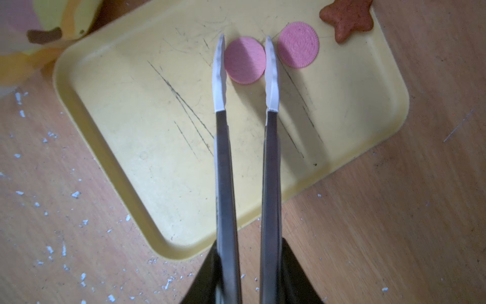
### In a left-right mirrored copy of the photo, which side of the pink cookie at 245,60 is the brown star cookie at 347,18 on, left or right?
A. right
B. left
B

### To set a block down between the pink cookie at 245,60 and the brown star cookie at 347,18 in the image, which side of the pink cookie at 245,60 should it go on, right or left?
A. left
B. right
B

